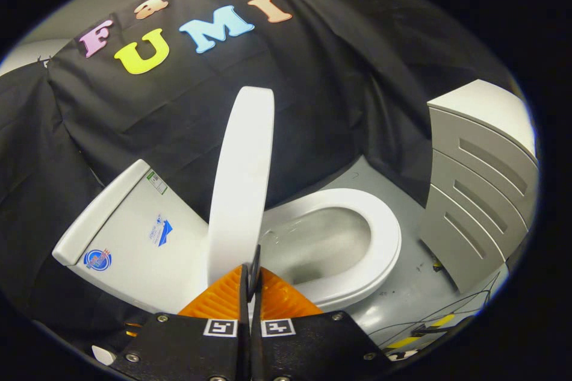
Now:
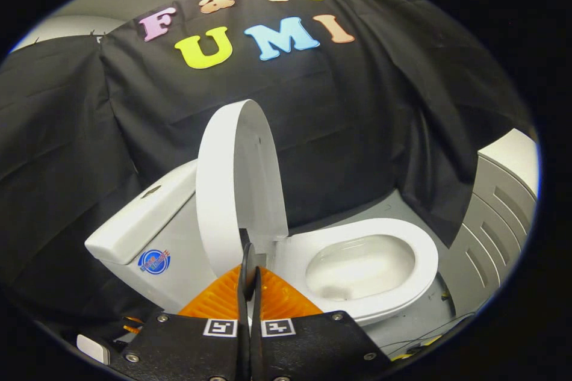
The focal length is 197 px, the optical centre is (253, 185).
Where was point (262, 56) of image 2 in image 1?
[198, 49]
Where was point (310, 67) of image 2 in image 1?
[248, 50]
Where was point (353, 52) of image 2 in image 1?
[291, 28]
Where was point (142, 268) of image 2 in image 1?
[88, 266]
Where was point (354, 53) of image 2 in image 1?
[293, 30]
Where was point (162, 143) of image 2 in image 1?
[119, 152]
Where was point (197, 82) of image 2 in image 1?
[140, 87]
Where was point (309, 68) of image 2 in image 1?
[247, 51]
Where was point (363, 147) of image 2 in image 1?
[317, 120]
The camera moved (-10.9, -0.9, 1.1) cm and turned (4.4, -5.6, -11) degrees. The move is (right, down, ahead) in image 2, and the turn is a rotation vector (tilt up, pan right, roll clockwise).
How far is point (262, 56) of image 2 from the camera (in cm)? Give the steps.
Match in image 1: (198, 49)
Lens distortion: too large to triangulate
Depth ~ 85.5 cm
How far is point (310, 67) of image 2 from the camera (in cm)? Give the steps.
Match in image 1: (248, 50)
Lens distortion: too large to triangulate
Depth ~ 85.2 cm
